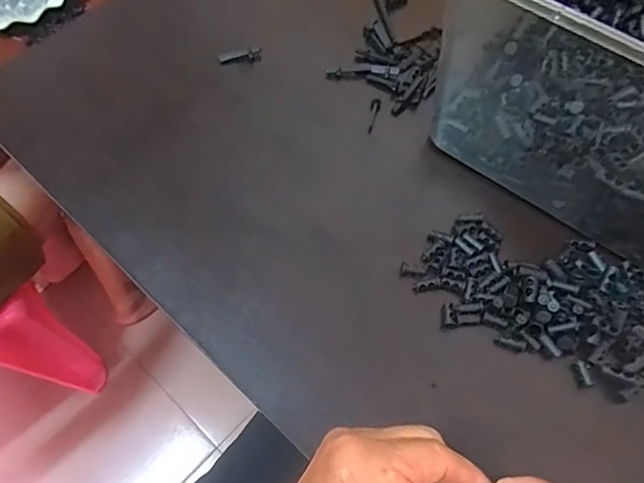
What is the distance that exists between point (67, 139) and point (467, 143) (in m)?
0.34

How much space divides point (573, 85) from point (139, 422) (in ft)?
3.30

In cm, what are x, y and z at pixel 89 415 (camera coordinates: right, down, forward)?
(-52.1, 39.1, 99.8)

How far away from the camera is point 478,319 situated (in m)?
0.31

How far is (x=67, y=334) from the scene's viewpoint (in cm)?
91.6

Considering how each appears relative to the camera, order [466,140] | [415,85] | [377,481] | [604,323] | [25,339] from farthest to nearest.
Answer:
[25,339] → [415,85] → [466,140] → [604,323] → [377,481]

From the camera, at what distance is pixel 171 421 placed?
1012 mm

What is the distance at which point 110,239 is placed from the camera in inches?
12.85

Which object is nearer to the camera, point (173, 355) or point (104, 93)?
point (104, 93)

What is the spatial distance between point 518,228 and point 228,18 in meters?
0.37

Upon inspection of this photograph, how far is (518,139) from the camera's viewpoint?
0.34 m

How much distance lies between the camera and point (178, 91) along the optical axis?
469mm

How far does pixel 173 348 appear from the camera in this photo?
1034 mm

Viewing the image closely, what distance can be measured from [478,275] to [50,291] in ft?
3.54

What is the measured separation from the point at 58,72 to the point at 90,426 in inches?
33.61

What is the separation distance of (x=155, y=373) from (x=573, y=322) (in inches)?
36.52

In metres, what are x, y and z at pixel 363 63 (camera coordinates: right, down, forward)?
(0.033, -0.147, 0.419)

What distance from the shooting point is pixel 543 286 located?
1.050ft

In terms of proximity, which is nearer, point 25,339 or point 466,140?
point 466,140

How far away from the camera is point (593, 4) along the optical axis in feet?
1.34

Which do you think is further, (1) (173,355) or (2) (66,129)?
(1) (173,355)

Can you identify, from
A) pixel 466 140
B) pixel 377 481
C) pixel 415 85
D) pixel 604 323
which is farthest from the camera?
pixel 415 85

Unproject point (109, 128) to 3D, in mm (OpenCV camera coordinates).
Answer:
(-192, -100, 427)
